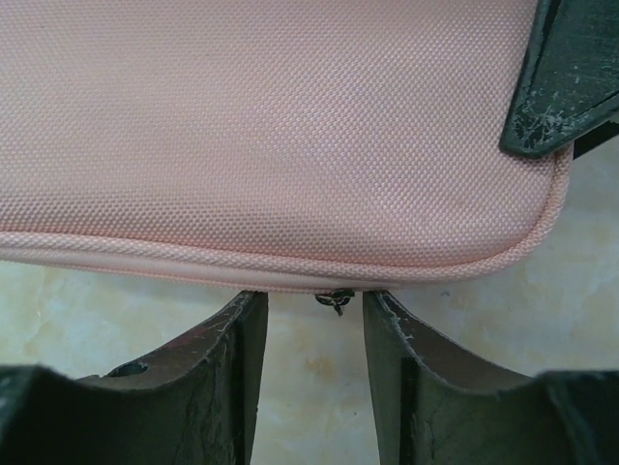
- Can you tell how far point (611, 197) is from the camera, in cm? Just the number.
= 21.6
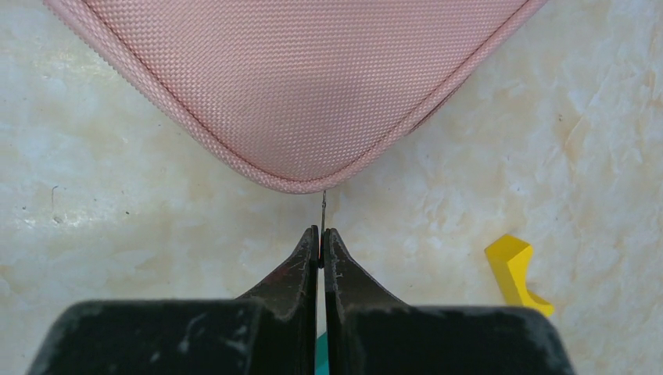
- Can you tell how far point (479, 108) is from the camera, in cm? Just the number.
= 24.5
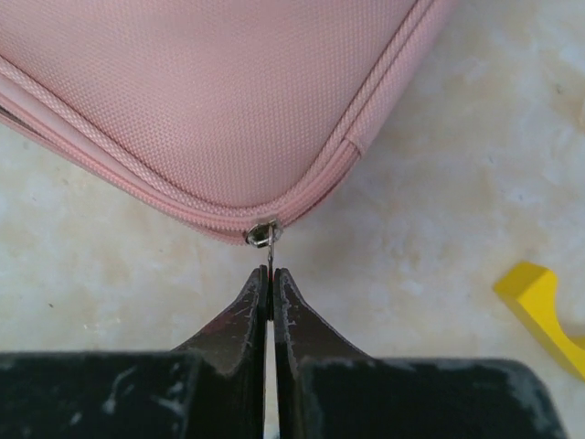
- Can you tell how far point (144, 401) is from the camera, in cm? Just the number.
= 3.1
